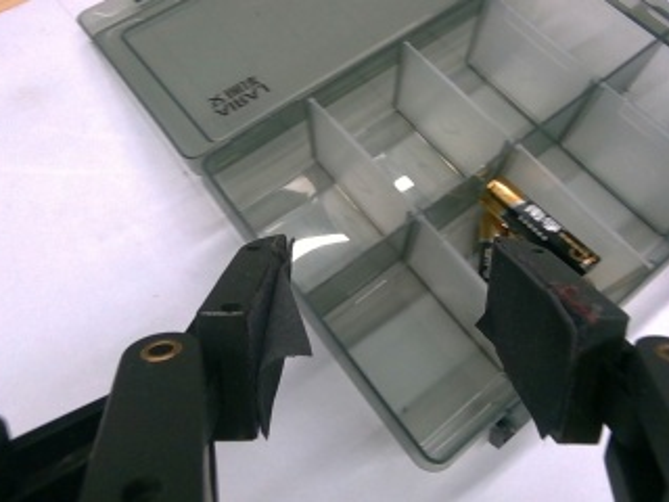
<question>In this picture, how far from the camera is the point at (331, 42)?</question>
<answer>241 mm.</answer>
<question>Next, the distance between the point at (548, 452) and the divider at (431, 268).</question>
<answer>It comes to 79 mm.</answer>
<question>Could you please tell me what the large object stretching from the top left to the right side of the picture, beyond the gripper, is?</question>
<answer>It is a translucent grey plastic storage box with several compartments and an open lid.</answer>
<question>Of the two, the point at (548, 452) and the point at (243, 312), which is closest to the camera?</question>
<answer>The point at (243, 312) is nearer.</answer>
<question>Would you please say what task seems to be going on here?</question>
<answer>Sorting batteries into a compartment box.</answer>
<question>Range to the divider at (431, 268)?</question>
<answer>173 mm, roughly.</answer>
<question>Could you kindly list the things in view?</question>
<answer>In view are a grey compartment box with its lid open, black-and-gold batteries, a white surface, and two black gripper fingers.</answer>
